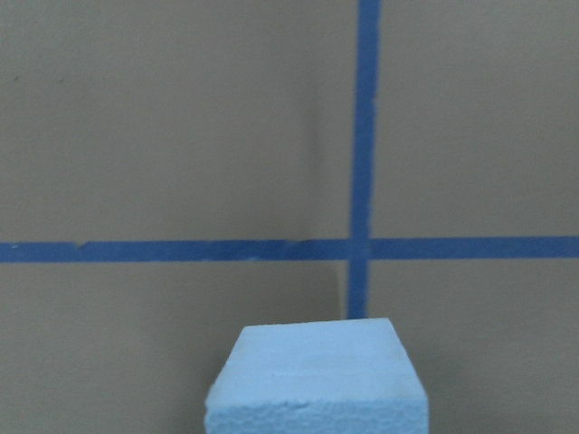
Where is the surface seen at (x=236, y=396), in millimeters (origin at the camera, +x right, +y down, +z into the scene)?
(-15, 51, 120)

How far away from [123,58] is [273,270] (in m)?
0.130

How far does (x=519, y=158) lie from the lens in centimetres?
20.7

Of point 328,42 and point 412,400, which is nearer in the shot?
point 412,400

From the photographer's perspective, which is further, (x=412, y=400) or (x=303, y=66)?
(x=303, y=66)

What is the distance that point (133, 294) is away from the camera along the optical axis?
0.212m

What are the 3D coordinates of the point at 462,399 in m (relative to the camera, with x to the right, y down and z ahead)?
(0.086, 0.090, 0.209)

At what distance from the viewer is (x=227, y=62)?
20.8 centimetres

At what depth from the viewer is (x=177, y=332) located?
212 mm

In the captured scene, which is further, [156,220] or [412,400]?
[156,220]

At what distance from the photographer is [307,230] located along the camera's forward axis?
0.688 ft

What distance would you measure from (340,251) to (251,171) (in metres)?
0.060

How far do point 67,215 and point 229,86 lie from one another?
104 mm

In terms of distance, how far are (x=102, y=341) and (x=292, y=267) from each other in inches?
4.08

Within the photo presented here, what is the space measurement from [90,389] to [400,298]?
0.538 ft

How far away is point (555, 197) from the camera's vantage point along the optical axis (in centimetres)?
20.7

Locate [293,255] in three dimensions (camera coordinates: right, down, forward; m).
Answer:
(0.002, 0.018, 0.210)

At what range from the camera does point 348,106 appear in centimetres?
20.7

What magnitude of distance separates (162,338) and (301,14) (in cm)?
17.6

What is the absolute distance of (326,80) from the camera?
0.207 m

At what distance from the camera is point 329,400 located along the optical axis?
115 millimetres
